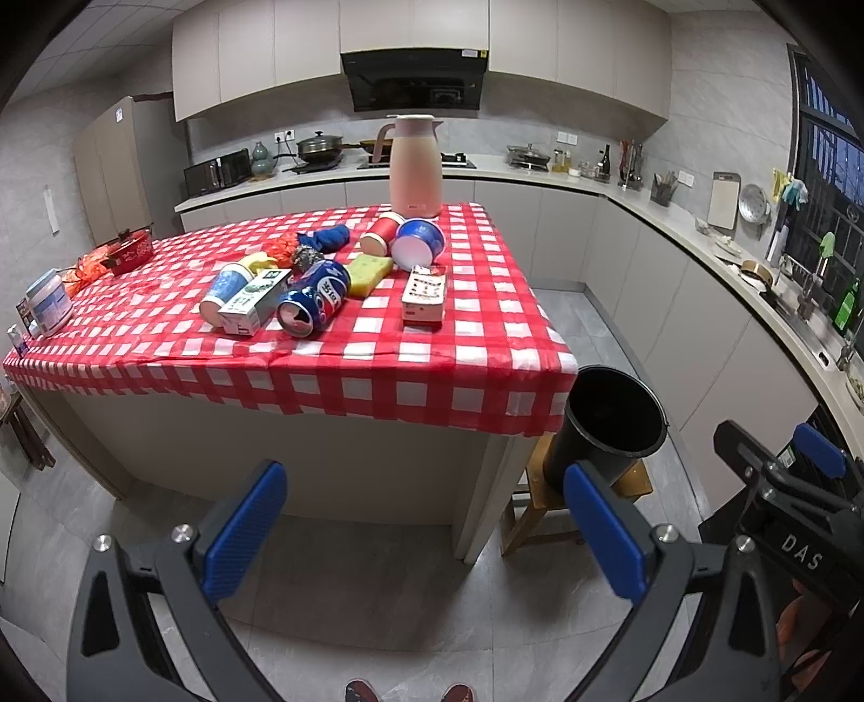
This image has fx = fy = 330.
### Measure the straight-line distance from the blue Pepsi can at (x=316, y=297) to the red cup at (x=382, y=234). Measure in cm.
approximately 22.3 centimetres

### Measure the straight-line distance from the blue bowl-cup at (x=419, y=243) to the yellow sponge at (x=370, y=273). Measure in cm.
approximately 8.6 centimetres

### Measure the straight-line distance from the blue cloth at (x=327, y=238) to the blue paper cup at (x=224, y=289). Measure in cm.
approximately 23.9 centimetres

### Measure the straight-line distance from the white-red box at (x=425, y=295) to the green-white carton at (x=254, y=303). Measure in cm.
approximately 22.4 centimetres

### Measure the straight-line distance from the pink thermos jug at (x=416, y=165) to the black bucket at (x=613, y=427). Measure in cm.
approximately 75.2 centimetres

### Measure the straight-line distance from the steel scourer at (x=305, y=257) to the red checked table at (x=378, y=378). Measure in cm.
approximately 27.6 centimetres

### gripper aperture needed for the white-red box (cm)?
approximately 5.2 centimetres

### I'd like the distance from the camera to the black bucket. Measure in cm.
approximately 66.9 centimetres

